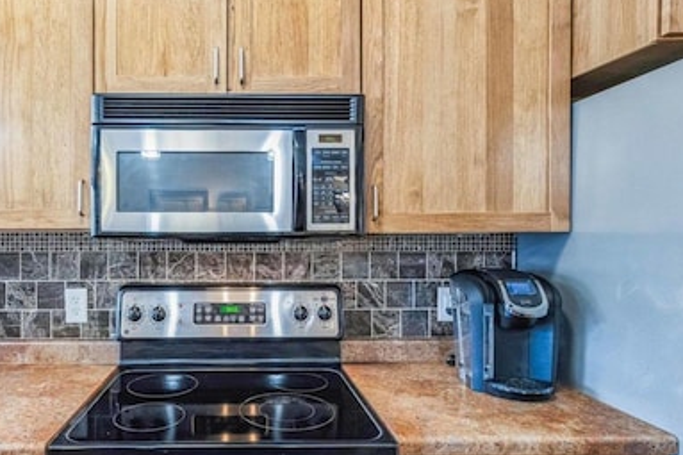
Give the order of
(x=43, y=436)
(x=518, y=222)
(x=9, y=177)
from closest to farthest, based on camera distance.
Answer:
(x=43, y=436) → (x=9, y=177) → (x=518, y=222)

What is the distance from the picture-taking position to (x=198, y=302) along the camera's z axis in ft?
5.41

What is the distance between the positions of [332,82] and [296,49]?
14 cm

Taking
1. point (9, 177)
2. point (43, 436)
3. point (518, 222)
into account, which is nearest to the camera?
point (43, 436)

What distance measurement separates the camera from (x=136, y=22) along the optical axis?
1.40 m

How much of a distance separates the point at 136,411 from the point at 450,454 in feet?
2.46

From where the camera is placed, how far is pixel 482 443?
3.82ft

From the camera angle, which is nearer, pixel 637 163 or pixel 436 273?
pixel 637 163

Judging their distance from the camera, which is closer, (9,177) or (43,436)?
(43,436)

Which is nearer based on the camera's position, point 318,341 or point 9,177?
point 9,177

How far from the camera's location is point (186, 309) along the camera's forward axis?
164cm

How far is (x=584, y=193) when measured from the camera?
1.58m

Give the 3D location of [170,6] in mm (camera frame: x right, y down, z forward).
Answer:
(-472, -604, 1420)

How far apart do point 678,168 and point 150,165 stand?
1216mm

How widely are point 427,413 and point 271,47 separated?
1.03 m

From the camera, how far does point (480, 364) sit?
4.97ft

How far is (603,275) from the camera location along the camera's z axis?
1.49m

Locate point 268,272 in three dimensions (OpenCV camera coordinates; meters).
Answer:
(-0.25, 0.15, 1.76)

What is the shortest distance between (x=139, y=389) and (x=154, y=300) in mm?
303

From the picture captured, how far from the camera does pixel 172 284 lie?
5.45 ft

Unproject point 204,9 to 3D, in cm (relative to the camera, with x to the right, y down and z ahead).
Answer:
(-38, -60, 144)

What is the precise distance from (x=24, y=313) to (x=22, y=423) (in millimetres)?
636

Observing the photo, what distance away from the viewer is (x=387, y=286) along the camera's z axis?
1.84 metres
